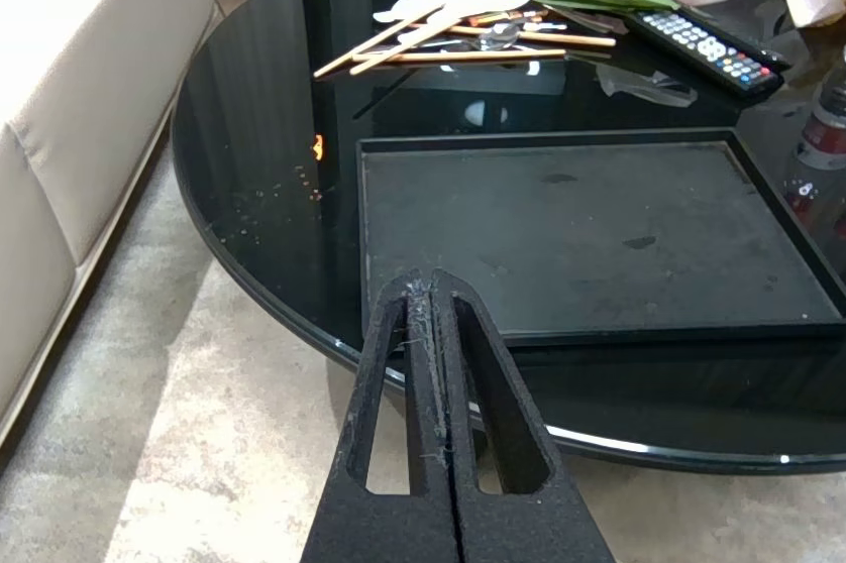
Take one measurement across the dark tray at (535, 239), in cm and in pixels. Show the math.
True size ≈ 35.6 cm
Endpoints: (361, 245), (802, 230)
Size in the image = √((802 − 361)² + (245 − 230)²) = 441 px
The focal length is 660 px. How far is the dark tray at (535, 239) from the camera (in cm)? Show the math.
Depth = focal length × true size / size in the image = 660 × 35.6 / 441 = 53.3 cm
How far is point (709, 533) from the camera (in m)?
0.826
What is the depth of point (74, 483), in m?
0.866
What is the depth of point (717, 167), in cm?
58.9
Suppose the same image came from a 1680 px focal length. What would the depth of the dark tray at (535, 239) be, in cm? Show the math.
Depth = focal length × true size / size in the image = 1680 × 35.6 / 441 = 135.6 cm
